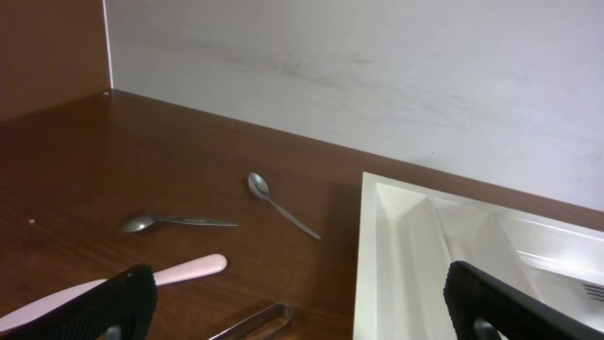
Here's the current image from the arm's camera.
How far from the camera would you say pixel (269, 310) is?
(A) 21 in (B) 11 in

B

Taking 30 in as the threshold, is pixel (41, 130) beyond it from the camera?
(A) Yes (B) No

B

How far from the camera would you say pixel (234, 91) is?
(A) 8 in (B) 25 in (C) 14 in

B

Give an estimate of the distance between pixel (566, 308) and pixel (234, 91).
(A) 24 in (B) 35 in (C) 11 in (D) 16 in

A

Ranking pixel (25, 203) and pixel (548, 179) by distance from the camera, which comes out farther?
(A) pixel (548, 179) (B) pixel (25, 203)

A

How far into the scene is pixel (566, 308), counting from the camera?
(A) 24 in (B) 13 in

B

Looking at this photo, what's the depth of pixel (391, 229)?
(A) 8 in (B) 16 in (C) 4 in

B

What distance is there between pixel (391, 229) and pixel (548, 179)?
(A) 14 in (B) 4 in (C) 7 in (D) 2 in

A

